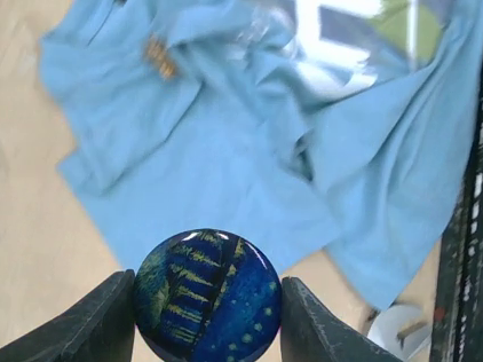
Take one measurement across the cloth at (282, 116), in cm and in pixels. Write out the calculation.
Actual size ~ 34.2 cm
Opposite edges: (60, 104), (472, 127)
Apparent size = sqrt((472 - 60)**2 + (127 - 104)**2) = 413 px
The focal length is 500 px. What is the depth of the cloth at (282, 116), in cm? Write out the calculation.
Depth = focal length * actual size / apparent size = 500 * 34.2 / 413 = 41.4 cm
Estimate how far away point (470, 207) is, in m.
0.42
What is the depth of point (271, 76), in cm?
37.0
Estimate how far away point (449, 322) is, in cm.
42.4
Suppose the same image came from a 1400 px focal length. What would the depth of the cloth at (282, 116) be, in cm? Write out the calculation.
Depth = focal length * actual size / apparent size = 1400 * 34.2 / 413 = 115.9 cm
